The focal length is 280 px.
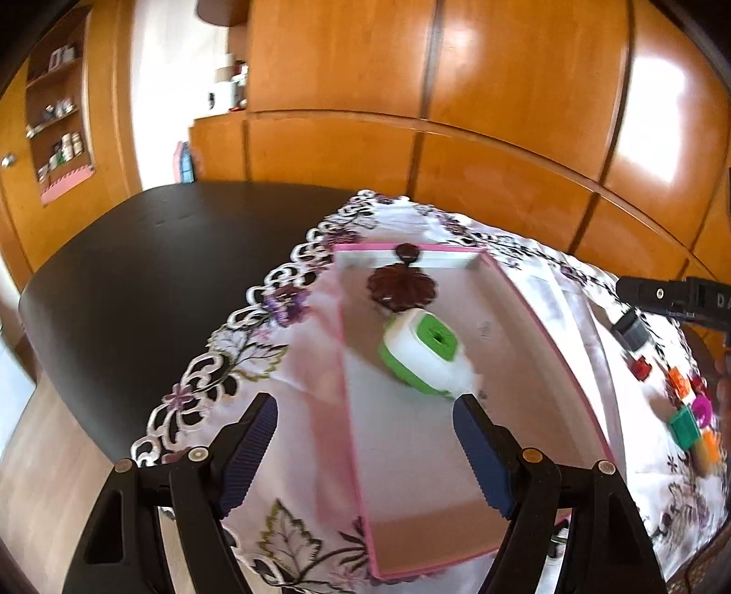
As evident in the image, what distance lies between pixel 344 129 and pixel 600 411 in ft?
1.955

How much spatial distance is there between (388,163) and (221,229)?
33.2cm

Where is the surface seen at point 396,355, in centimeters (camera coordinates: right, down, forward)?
(2.0, 3.8, 17.9)

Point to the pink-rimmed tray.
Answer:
(512, 359)

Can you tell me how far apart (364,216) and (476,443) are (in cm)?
38.9

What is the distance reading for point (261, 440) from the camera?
8.8cm

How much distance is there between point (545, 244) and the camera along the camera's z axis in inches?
20.13

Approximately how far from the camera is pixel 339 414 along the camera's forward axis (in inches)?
7.17

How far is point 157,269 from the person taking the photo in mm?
305

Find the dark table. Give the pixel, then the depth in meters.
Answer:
(150, 256), 0.328 meters

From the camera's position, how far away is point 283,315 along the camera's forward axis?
0.834 feet

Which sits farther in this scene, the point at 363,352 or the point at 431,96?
the point at 431,96

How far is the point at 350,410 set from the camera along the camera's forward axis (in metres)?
0.182

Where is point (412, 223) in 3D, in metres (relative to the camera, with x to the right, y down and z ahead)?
(0.073, -0.114, 0.425)

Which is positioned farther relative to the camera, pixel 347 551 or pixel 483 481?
pixel 347 551

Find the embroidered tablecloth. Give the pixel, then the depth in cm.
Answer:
[237, 363], 20.9 cm

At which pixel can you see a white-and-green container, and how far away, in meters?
[423, 355], 0.173 meters

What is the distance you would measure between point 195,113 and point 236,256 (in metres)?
0.650

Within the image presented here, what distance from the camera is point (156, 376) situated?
0.611 ft

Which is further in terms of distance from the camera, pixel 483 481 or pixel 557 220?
pixel 557 220

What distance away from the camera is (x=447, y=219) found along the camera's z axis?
0.455 m
